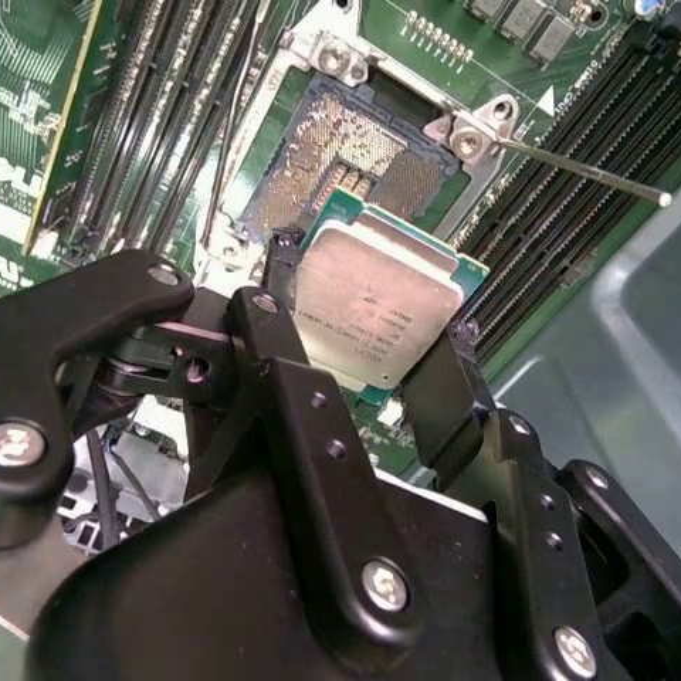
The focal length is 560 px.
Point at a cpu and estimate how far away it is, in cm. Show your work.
Location: (376, 298)
Edges: (299, 258), (436, 338)
Size in pixels = √((436 − 299)² + (338 − 258)²) = 159 px
Actual size ≈ 4.4 cm
Distance = focal length × actual size / size in pixels = 560 × 4.4 / 159 = 15.5 cm
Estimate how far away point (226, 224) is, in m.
0.188
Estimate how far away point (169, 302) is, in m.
0.103
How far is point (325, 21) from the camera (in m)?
0.155
